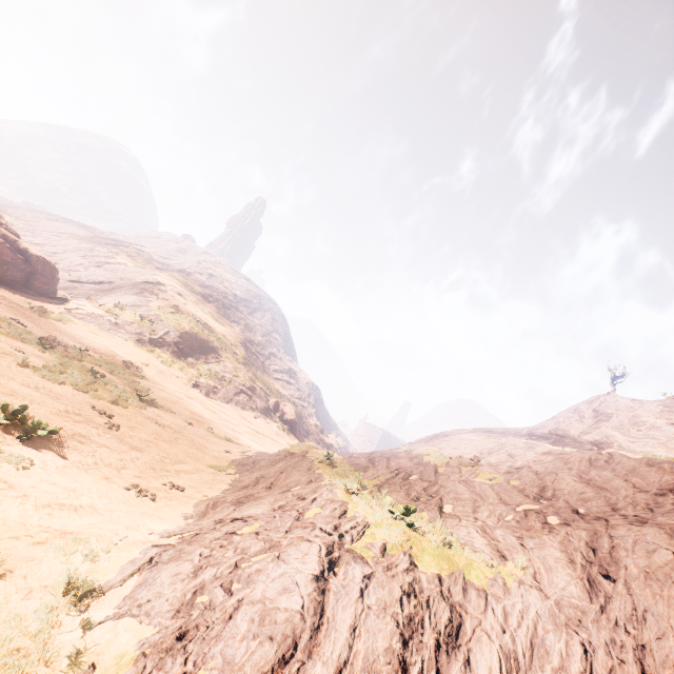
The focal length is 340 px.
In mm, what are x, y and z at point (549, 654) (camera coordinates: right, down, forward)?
(3377, 5053, 5363)

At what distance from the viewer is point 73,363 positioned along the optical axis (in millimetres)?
15523

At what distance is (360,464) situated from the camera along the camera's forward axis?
44.1 ft

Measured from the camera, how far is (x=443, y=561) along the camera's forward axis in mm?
5938

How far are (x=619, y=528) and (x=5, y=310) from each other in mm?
26797

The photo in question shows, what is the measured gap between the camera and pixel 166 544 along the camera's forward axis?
5801mm

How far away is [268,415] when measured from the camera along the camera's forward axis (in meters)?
39.9

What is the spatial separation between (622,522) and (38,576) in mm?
11403

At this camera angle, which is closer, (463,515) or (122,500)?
(122,500)

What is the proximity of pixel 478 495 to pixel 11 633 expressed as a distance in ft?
33.4

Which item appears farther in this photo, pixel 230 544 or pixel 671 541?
pixel 671 541

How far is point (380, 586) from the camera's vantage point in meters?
5.12

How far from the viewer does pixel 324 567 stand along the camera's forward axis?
516 cm

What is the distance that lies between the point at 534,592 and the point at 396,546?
2.82 meters

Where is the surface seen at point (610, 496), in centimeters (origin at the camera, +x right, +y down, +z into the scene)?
(767, 448, 945)

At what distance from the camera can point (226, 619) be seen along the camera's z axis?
4.22 metres

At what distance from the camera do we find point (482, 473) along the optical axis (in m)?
12.1

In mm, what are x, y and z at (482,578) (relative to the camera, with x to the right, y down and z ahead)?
(2560, 4241, 5914)

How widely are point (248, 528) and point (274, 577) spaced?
64.9 inches

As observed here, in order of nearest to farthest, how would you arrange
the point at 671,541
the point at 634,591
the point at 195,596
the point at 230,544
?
the point at 195,596, the point at 230,544, the point at 634,591, the point at 671,541

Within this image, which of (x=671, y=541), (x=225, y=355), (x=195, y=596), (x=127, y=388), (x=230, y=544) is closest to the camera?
(x=195, y=596)

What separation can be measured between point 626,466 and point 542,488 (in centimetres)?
266
